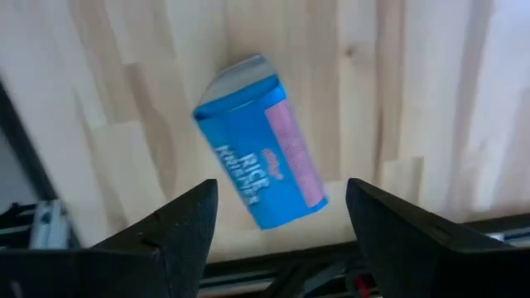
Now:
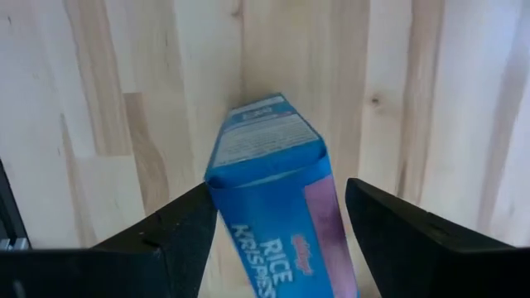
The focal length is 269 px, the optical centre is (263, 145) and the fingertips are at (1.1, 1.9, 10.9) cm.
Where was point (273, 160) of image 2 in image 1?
[241, 94]
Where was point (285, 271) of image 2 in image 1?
[261, 178]
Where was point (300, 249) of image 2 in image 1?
[269, 159]
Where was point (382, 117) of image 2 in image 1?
[356, 68]
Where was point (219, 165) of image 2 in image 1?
[202, 105]
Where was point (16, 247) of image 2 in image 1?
[50, 209]
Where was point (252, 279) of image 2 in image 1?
[239, 189]
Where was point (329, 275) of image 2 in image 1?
[295, 178]
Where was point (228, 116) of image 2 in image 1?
[215, 77]
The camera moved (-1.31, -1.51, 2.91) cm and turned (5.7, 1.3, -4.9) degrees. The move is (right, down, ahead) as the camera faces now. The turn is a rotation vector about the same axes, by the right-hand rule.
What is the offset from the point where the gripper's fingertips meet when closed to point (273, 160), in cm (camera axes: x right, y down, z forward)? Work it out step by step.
In image 1: (241, 94)
Lens distortion: small
Without the rotation = (241, 94) rotated by (-5.7, -1.3, 4.9) degrees = (238, 119)
Disparity in y = 119 − 160 = -41 px
Pixels from centre = 119 − 145 = -26 px
Depth = (focal length × move down − pixels from centre × move ahead) / disparity = (269 × (-1.51) − (-26) × 2.91) / (-41) = (-406.19 − (-75.66)) / (-41) = -330.53 / (-41) = 8.1 cm
Right of the camera = (x − centre x) × depth / focal length = (273 − 263) × 8.1 / 269 = 0.3 cm
Down from the camera = (y − centre y) × depth / focal length = (160 − 145) × 8.1 / 269 = 0.5 cm
Offset = (right, down, depth) − fingertips = (0.3, 0.5, 8.1) − (1.1, 1.9, 10.9) = (-0.8, -1.4, -2.8) cm
Between the fingers? no
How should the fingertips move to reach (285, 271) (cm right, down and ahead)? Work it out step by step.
In image 1: (261, 178)
Lens distortion: small
Without the rotation = (261, 178) rotated by (-5.7, -1.3, 4.9) degrees = (251, 205)
Disparity in y = 205 − 271 = -66 px
Pixels from centre = 205 − 145 = 60 px
Depth = (focal length × move down − pixels from centre × move ahead) / disparity = (269 × (-1.51) − 60 × 2.91) / (-66) = (-406.19 − 174.6) / (-66) = -580.79 / (-66) = 8.8 cm
Right of the camera = (x − centre x) × depth / focal length = (285 − 263) × 8.8 / 269 = 0.7 cm
Down from the camera = (y − centre y) × depth / focal length = (271 − 145) × 8.8 / 269 = 4.1 cm
Offset = (right, down, depth) − fingertips = (0.7, 4.1, 8.8) − (1.1, 1.9, 10.9) = (-0.4, 2.2, -2.1) cm
Between the fingers? maybe
